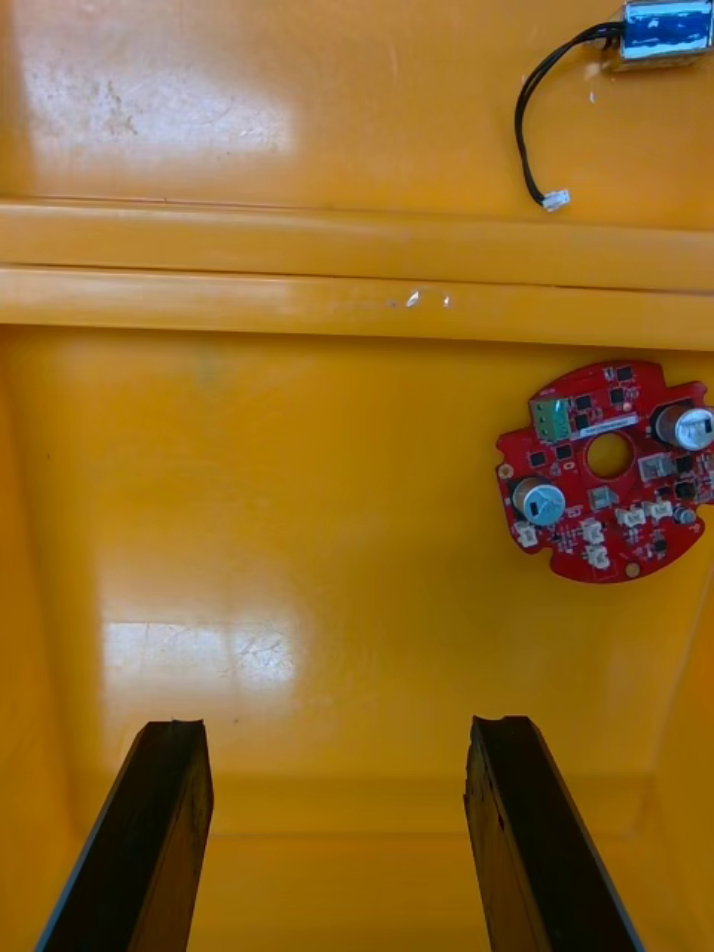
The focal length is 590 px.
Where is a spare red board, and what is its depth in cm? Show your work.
Location: (609, 470)
Opposite edges: (605, 363), (605, 582)
Span in pixels = 582 - 363 = 219 px
Real span ≈ 9.0 cm
Distance = focal length · real span / span in pixels = 590 · 9.0 / 219 = 24.2 cm
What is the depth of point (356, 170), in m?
0.20
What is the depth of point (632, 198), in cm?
20.9
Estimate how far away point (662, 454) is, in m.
0.23
